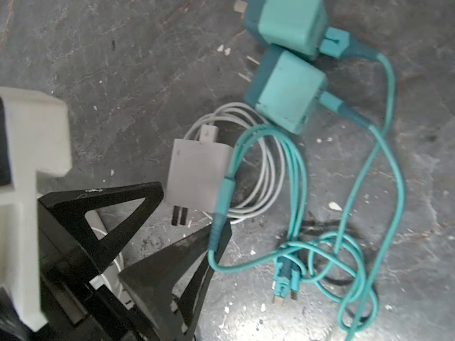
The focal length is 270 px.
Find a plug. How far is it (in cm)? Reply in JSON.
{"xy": [288, 85], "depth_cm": 17.9}
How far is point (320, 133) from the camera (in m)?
0.199
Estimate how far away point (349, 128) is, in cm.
19.0
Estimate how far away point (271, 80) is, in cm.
18.3
